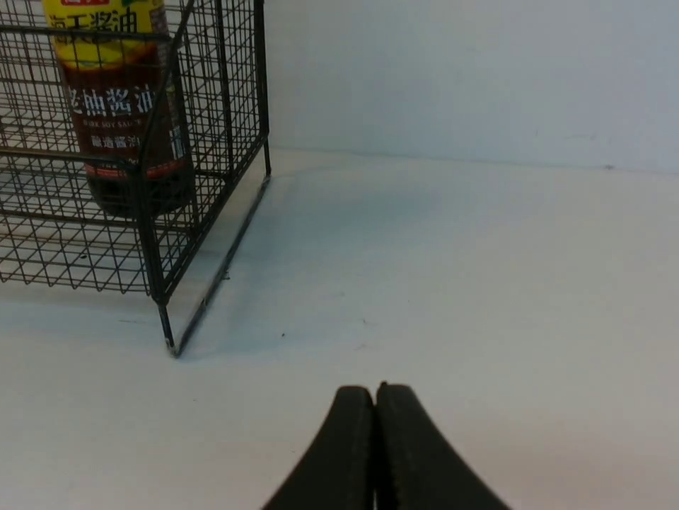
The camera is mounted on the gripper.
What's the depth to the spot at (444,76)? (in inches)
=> 21.5
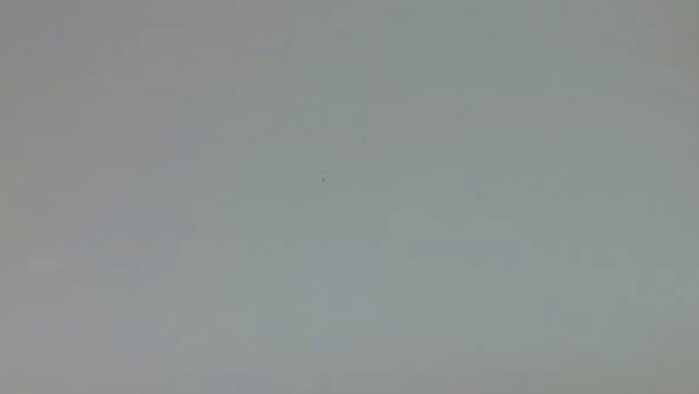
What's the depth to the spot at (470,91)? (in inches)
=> 16.0
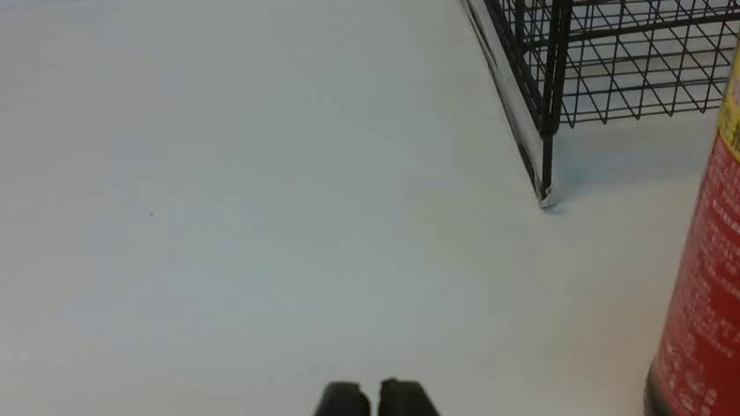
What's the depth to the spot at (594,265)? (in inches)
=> 13.0
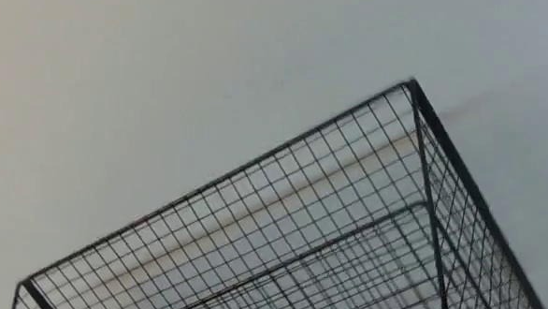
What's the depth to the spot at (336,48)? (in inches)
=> 24.0
